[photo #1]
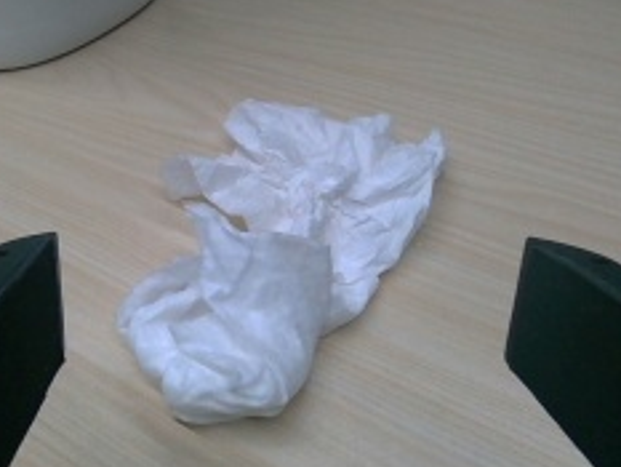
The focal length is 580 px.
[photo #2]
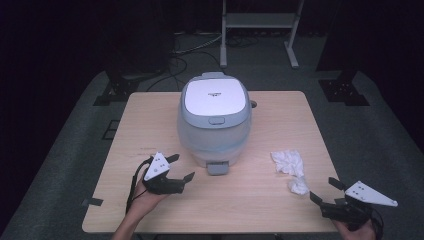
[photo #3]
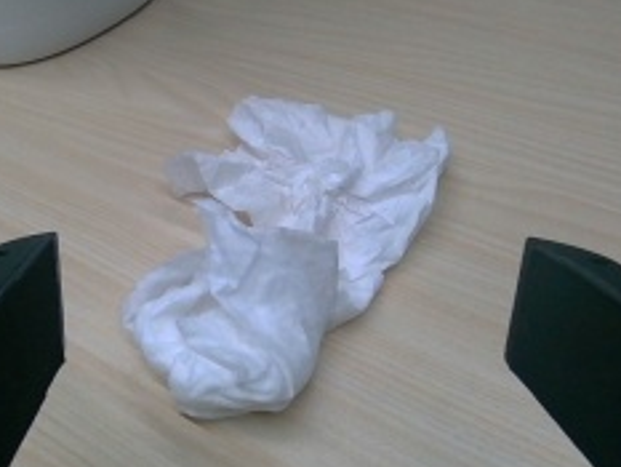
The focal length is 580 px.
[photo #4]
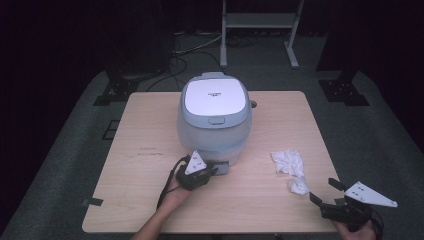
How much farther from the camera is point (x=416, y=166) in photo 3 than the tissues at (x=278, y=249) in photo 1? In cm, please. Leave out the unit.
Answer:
6.0
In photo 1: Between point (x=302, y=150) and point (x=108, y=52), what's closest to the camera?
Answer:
point (x=302, y=150)
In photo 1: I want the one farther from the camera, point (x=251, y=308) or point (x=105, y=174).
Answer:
point (x=105, y=174)
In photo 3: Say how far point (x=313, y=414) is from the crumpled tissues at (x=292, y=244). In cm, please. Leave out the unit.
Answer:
5.0
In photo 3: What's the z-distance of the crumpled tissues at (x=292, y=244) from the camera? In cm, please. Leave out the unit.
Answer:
16.9
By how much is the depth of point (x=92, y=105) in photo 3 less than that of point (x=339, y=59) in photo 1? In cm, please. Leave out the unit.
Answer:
5.9
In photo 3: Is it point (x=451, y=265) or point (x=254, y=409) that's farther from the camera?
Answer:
point (x=451, y=265)
